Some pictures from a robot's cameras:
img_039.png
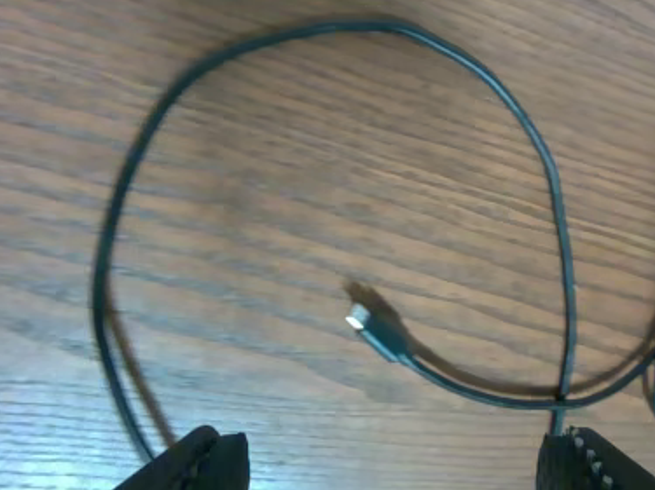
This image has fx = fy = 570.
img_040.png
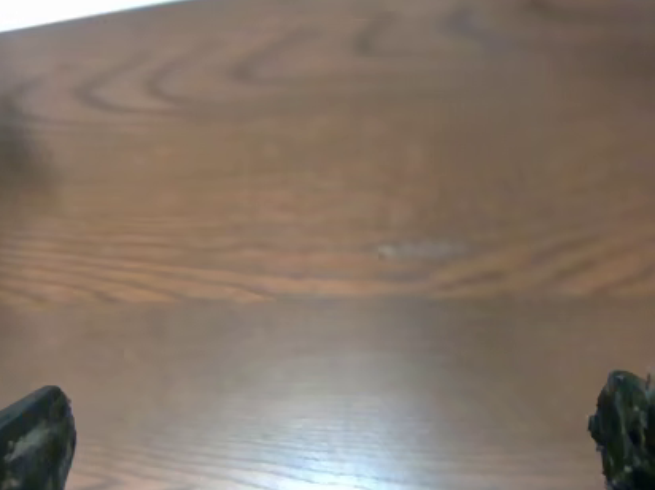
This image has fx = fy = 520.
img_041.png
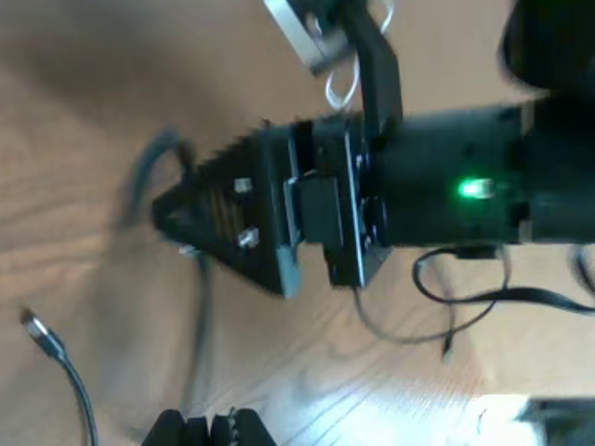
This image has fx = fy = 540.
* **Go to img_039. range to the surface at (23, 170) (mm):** 205
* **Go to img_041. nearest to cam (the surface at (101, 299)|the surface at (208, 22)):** surface at (101, 299)
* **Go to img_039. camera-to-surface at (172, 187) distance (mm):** 216
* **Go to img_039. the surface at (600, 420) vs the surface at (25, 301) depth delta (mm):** 57
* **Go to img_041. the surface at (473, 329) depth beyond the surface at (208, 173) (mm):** 740
